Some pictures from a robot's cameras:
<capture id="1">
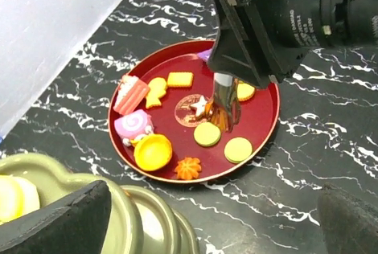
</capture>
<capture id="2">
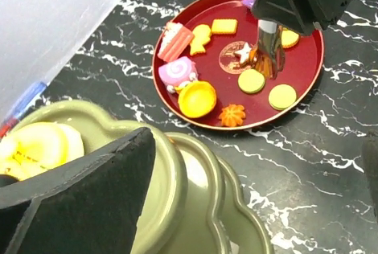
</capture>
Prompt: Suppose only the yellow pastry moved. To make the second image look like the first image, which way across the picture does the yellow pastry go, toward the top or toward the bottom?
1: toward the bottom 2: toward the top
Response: 1

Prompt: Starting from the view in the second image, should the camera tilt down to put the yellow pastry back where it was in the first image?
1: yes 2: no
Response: 2

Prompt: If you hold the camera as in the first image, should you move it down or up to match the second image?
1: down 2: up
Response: 1

